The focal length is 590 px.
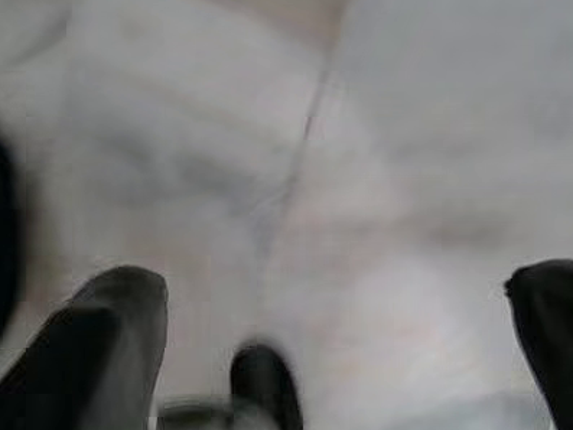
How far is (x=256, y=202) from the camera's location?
627 mm

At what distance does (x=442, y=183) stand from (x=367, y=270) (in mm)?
120

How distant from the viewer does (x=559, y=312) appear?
0.088 meters

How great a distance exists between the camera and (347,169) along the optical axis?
0.623 m

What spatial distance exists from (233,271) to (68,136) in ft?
0.775

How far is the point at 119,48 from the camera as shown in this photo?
0.628 metres

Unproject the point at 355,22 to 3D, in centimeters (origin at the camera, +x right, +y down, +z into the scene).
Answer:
(7.2, -20.3, 62.0)

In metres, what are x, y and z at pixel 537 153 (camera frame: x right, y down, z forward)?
(0.259, -0.064, 0.616)

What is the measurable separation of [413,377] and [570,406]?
556 mm

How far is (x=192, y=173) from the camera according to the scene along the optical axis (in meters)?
0.629

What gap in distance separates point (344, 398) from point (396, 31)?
1.286ft

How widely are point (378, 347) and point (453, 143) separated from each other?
0.747 feet

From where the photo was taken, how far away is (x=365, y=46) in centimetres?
62.0

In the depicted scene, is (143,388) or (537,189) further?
(537,189)

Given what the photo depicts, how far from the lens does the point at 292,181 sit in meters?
0.625

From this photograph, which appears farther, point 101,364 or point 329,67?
point 329,67

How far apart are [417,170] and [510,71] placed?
139mm

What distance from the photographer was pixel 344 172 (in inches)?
24.54

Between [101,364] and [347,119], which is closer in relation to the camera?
[101,364]

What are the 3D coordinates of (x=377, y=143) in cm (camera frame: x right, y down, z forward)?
(9.5, -7.6, 62.2)

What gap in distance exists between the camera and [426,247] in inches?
24.37
